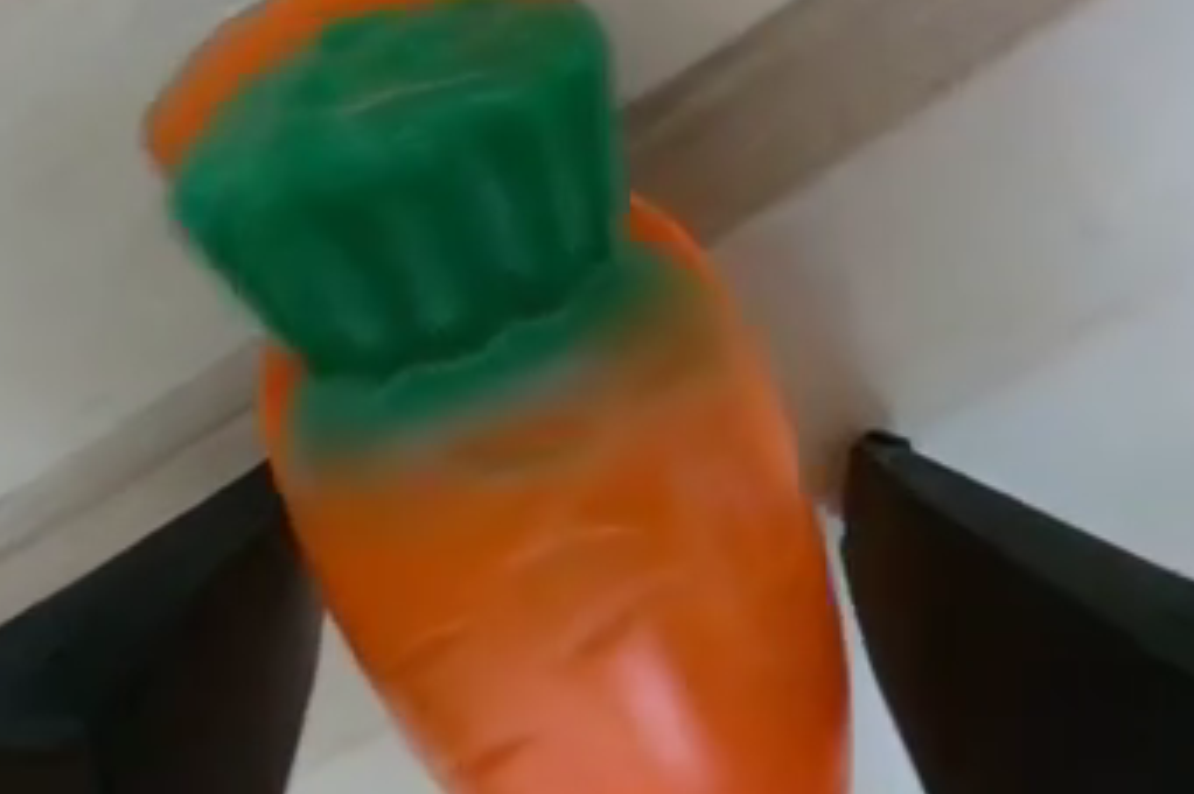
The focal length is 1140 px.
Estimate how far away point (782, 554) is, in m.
0.085
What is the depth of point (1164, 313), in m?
0.105
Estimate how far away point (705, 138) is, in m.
0.100
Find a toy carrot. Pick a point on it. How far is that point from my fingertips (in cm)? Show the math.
Where the fingertips would meet: pixel (578, 492), depth ≈ 11.0 cm
Toy carrot: pixel (519, 407), depth ≈ 8.1 cm
Forward = object depth - fingertip depth = 8.1 - 11.0 = -2.9 cm
Right of the fingertips ≈ -0.7 cm
Down from the fingertips ≈ -1.1 cm
Distance = √(forward² + right² + down²) = √((-2.9)² + (-0.7)² + (-1.1)²) = 3.2 cm
